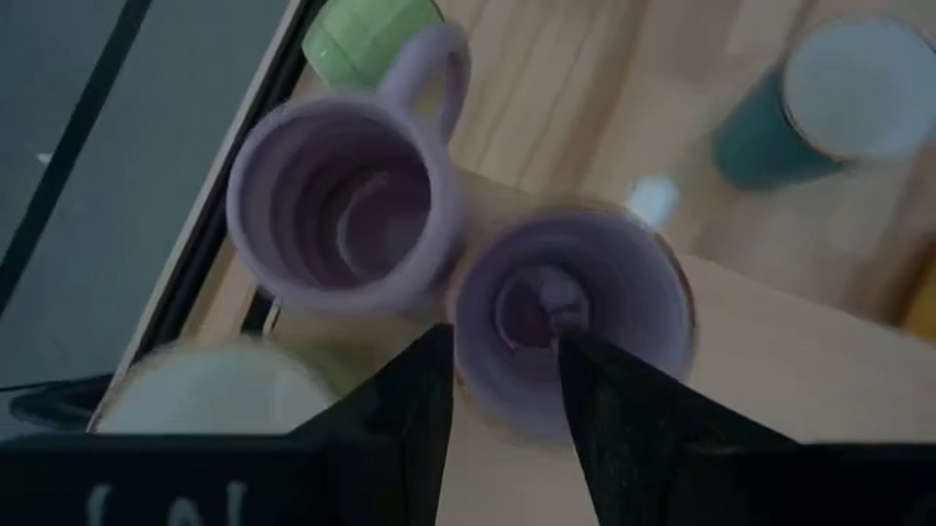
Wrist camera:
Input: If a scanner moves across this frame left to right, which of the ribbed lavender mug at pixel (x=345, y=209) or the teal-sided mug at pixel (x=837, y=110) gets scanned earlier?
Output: the ribbed lavender mug
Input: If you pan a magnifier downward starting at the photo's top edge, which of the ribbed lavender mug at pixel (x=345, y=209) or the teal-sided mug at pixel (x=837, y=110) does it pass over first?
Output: the teal-sided mug
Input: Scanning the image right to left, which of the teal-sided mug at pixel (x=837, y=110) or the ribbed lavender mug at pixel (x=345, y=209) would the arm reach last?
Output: the ribbed lavender mug
